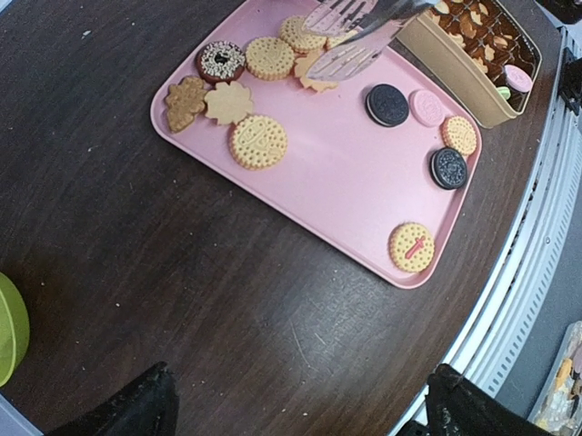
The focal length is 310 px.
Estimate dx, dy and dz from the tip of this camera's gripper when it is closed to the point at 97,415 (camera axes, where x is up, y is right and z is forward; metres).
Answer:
(0.005, -0.052, -0.037)

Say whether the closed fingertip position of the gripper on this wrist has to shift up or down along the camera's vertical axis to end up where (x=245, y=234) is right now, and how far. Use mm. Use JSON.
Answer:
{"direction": "up", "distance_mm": 47}

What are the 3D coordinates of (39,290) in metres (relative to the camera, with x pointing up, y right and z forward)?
(-0.057, -0.238, 0.208)

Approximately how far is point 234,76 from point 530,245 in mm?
416

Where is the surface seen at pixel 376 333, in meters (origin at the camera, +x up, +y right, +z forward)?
(-0.102, 0.074, 0.277)

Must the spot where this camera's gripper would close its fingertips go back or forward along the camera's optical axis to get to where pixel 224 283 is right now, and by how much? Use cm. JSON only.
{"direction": "forward", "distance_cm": 15.6}

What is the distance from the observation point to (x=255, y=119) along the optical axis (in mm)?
250

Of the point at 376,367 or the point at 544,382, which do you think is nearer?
the point at 376,367

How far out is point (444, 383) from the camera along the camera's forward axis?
8.1 cm

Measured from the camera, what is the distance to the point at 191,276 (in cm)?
24.3

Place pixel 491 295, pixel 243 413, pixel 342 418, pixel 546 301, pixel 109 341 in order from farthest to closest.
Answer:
pixel 546 301 > pixel 491 295 > pixel 342 418 > pixel 243 413 > pixel 109 341

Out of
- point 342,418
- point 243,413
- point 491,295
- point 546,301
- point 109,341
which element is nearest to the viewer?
point 109,341

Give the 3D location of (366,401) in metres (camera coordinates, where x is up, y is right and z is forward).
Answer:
(-0.176, 0.069, 0.271)

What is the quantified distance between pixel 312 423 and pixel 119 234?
0.25 metres

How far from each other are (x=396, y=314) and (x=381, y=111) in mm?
200

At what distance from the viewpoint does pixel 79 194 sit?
0.22 meters

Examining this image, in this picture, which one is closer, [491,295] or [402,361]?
[402,361]

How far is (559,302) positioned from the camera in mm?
348

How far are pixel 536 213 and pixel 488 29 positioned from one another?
26.1 cm

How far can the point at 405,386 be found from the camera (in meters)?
0.28

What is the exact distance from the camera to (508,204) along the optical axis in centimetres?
33.1

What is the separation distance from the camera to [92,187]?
8.92 inches

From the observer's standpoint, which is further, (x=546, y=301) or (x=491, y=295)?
(x=546, y=301)

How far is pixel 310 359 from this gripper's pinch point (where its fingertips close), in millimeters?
181

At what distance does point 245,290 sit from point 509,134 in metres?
0.39

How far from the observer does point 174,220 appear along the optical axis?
0.24m

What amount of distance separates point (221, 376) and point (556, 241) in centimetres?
48.5
